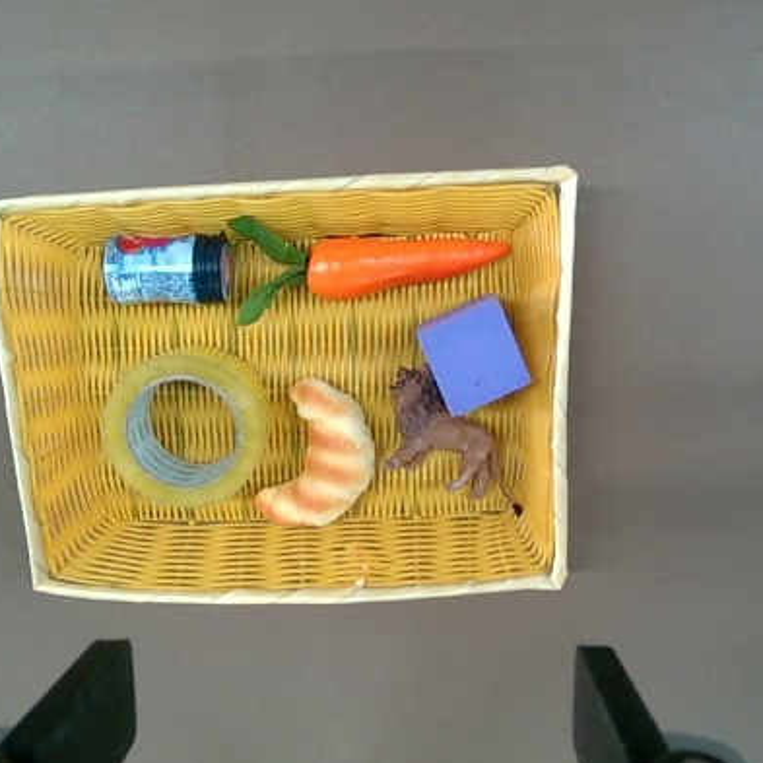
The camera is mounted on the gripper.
**Question:** What are the components, in cm, of the vector that starts at the fingertips and ends at the croissant? Use camera axes x right, y down, z forward.
**Answer:** (-4.1, -0.5, 38.0)

**Question:** How far is the tape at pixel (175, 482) from the fingertips along the camera's axes (x right, y down, z forward)? Express x, y, z in cm as the signed offset from the fingertips to it.
**Answer:** (-15.9, 0.7, 37.8)

